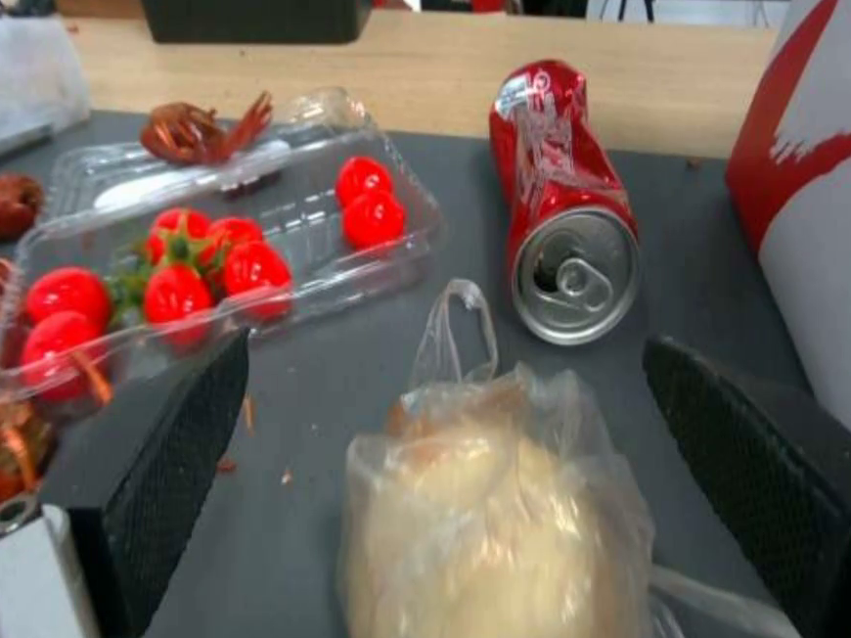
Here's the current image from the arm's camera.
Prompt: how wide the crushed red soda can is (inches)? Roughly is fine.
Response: 2

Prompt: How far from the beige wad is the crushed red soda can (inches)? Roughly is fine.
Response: 5

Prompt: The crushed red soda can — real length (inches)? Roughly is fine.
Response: 6

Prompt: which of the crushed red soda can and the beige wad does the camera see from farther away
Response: crushed red soda can

